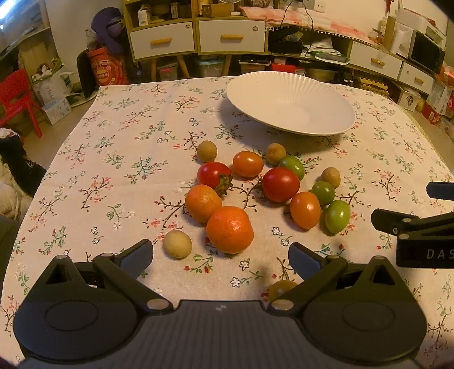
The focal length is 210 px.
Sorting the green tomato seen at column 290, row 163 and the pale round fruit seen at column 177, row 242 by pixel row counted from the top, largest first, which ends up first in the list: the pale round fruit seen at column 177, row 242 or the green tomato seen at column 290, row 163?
The pale round fruit.
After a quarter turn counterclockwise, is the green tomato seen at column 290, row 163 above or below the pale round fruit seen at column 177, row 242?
Above.
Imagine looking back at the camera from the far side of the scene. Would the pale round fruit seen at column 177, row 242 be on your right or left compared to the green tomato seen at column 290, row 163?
Right.
